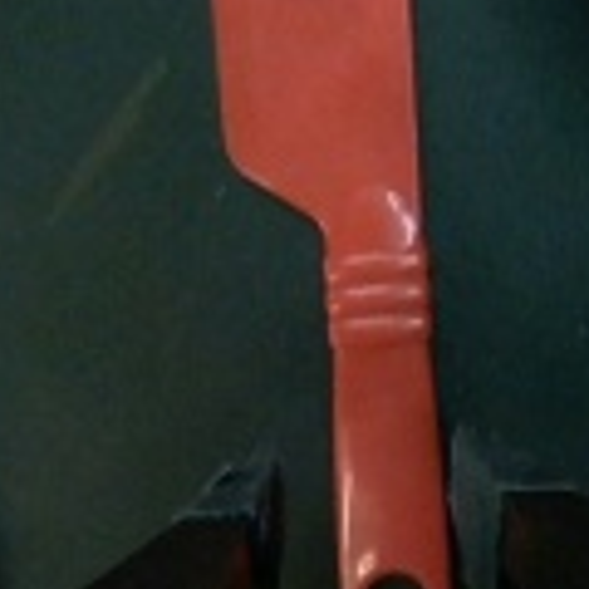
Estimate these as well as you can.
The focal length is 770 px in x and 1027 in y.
I'm wondering how far the knife near x=331, y=105 is from the point at x=404, y=66.
16 millimeters
please estimate depth for the knife near x=331, y=105
163 millimeters
So how far away from us is the point at x=508, y=184 in this picture?
163 millimeters
how far the point at x=419, y=434 from the point at x=164, y=242
64 millimeters
Say whether the point at x=164, y=242 is located less than 70 millimeters from the camera that shot this. Answer yes or no.
no
